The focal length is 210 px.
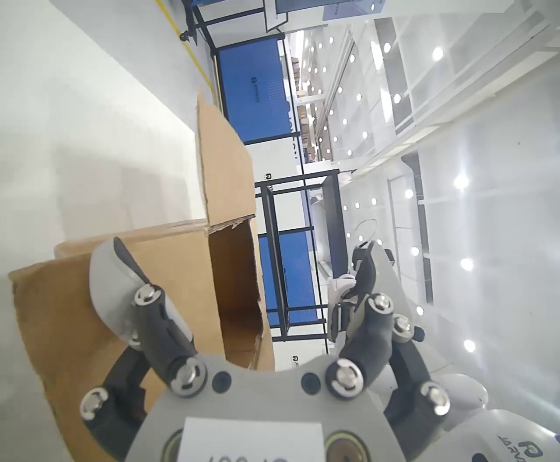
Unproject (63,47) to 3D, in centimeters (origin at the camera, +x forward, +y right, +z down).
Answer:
(20.6, -23.3, -21.3)

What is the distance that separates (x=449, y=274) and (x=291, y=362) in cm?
430.0

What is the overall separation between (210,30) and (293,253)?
3354mm

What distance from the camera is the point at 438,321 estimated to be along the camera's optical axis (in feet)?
16.22

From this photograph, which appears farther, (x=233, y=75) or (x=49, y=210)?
(x=233, y=75)

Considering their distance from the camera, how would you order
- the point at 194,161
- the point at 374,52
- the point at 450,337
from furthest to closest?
1. the point at 450,337
2. the point at 374,52
3. the point at 194,161

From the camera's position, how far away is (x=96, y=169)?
0.25 metres

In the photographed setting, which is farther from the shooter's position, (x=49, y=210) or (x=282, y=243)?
(x=282, y=243)

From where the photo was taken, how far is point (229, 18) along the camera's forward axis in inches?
99.43

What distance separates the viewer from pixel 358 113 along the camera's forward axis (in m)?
5.00

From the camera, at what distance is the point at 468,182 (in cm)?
408.5

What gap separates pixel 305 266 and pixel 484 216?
392.5cm

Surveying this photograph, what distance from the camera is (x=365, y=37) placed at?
12.977ft

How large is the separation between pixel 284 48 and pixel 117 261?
12.829ft

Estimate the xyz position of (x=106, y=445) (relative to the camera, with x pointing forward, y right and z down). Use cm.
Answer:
(5.6, -4.9, 6.4)

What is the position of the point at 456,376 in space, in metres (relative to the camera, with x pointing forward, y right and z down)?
(0.492, 0.482, 0.362)

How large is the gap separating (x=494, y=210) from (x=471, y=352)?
305.3 centimetres

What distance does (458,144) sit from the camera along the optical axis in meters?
4.15

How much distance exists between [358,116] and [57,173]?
20.029 ft

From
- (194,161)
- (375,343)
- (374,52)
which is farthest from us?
(374,52)

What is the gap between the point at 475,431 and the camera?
1.081 feet

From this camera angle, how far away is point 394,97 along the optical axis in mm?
4342

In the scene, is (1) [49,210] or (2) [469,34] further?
(2) [469,34]
